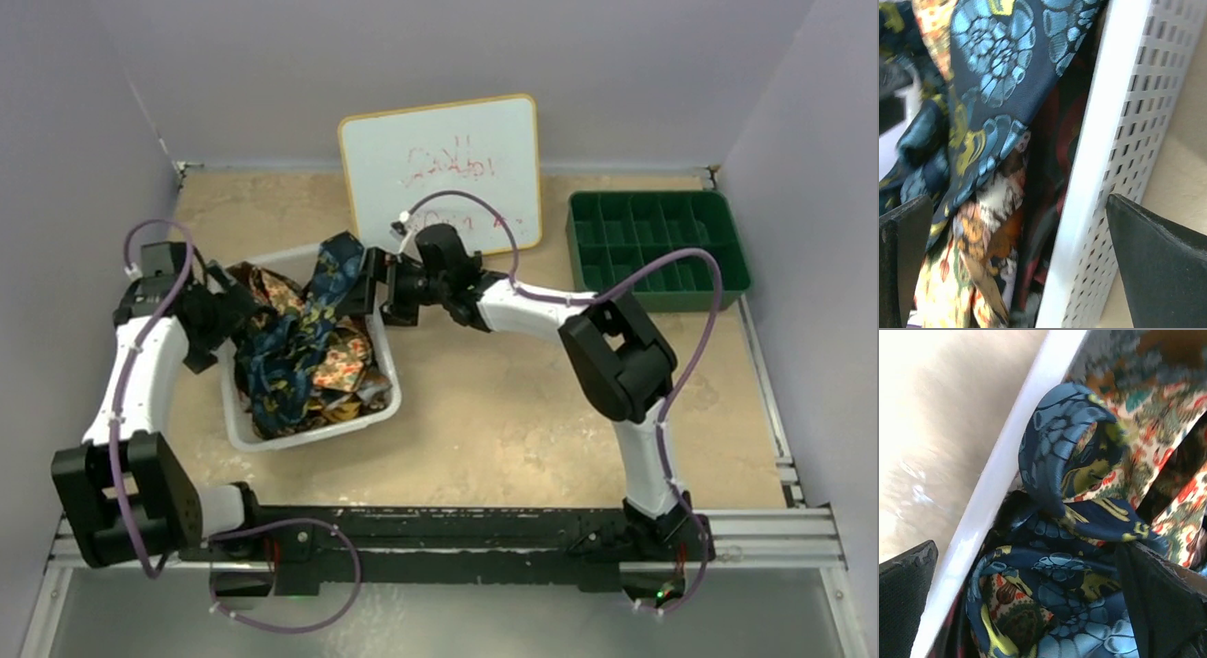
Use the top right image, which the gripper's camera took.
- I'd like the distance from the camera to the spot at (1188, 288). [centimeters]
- 7.9 centimeters
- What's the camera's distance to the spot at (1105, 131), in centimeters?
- 12.2 centimeters
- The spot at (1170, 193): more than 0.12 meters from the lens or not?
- yes
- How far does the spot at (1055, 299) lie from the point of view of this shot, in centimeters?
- 15.7 centimeters
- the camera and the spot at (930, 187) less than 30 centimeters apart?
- yes
